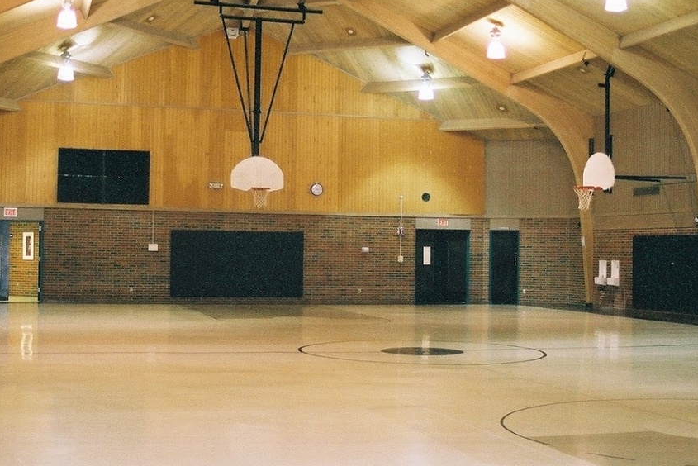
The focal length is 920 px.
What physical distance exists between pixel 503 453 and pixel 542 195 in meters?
19.1

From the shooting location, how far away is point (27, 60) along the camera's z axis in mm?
19673

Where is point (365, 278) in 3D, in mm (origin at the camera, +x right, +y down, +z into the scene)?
(434, 1209, 24221)

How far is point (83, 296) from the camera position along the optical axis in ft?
74.1

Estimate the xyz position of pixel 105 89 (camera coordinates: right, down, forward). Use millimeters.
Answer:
(-5946, -3497, 22383)

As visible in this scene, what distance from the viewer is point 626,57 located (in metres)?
17.5

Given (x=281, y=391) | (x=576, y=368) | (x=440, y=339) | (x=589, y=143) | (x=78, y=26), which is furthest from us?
(x=589, y=143)

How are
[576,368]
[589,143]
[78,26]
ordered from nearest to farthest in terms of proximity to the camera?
[576,368] → [78,26] → [589,143]

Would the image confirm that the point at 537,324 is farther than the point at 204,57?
No

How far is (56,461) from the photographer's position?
594cm

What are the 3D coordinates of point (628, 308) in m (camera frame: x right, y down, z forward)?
(6.58, 1.78, 21.72)

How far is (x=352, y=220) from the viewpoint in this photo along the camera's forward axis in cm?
2403

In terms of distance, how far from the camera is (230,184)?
76.1 feet

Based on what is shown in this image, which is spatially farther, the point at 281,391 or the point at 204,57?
the point at 204,57

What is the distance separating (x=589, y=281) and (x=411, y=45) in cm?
731

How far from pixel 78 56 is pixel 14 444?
16270 mm

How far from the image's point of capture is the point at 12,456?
605 cm

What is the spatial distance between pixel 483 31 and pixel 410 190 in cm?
642

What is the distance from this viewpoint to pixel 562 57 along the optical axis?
62.3 feet

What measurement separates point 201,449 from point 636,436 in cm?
326

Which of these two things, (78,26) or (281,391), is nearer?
(281,391)

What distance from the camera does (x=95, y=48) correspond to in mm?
20761

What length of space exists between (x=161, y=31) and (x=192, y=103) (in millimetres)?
2160
